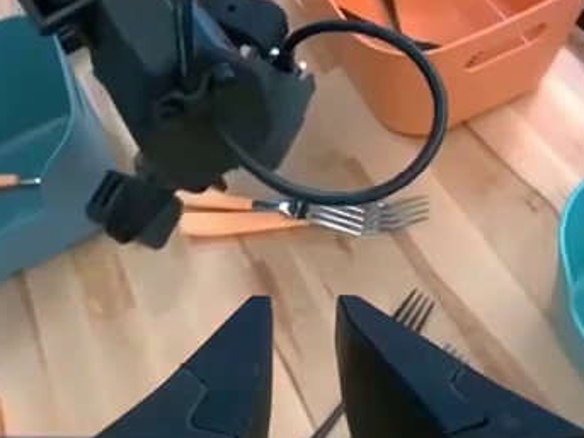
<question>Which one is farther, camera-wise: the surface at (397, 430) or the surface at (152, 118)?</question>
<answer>The surface at (152, 118) is deeper.</answer>
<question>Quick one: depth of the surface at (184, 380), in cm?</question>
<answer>It's 7.0 centimeters away.</answer>
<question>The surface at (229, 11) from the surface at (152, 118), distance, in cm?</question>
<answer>Straight line: 17.1 centimeters.</answer>
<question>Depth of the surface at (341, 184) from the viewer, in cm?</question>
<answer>Approximately 46.7 centimeters.</answer>
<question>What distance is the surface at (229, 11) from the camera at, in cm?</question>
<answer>Estimated at 35.5 centimeters.</answer>
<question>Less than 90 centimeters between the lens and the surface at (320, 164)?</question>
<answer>Yes</answer>
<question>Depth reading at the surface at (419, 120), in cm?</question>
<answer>44.5 centimeters from the camera.</answer>
